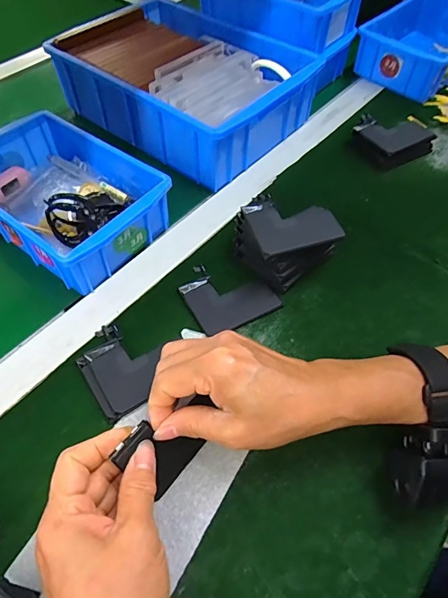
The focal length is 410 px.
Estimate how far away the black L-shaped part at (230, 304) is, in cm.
38.2
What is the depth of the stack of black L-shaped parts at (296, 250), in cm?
39.0
